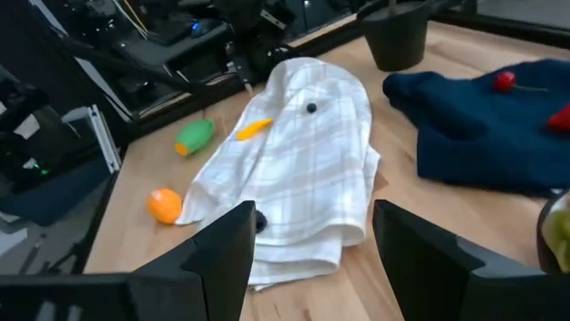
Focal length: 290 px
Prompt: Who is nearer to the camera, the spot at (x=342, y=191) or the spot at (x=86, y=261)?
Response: the spot at (x=342, y=191)

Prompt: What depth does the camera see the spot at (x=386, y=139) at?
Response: It's 38.5 centimetres away.

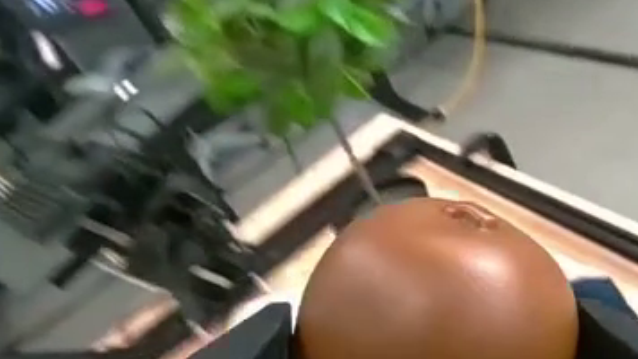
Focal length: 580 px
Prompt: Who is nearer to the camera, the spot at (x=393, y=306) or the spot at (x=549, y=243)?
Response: the spot at (x=393, y=306)

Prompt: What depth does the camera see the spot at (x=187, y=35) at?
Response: It's 51.8 centimetres away.

